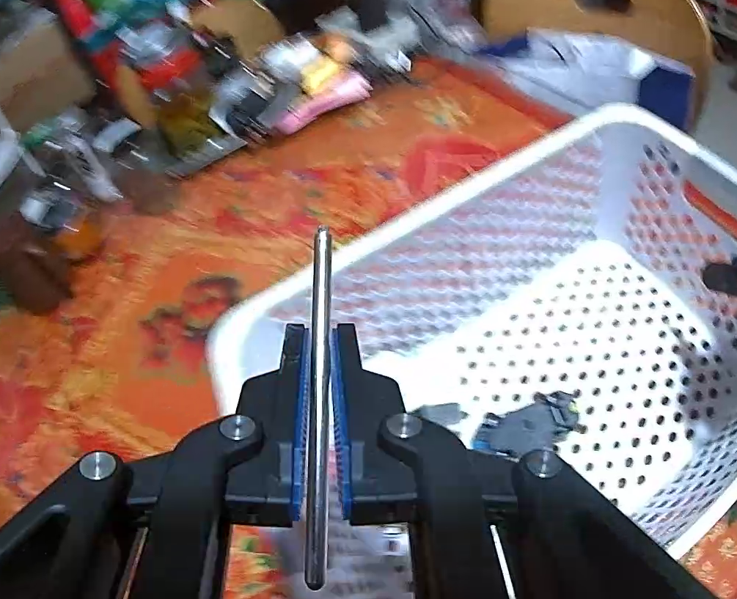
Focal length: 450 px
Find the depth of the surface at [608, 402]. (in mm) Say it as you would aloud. two hundred seventy millimetres
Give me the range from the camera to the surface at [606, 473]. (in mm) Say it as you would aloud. two hundred forty-five millimetres
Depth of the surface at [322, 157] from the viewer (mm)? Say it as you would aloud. five hundred twenty-seven millimetres
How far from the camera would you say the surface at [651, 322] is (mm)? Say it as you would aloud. two hundred ninety-three millimetres
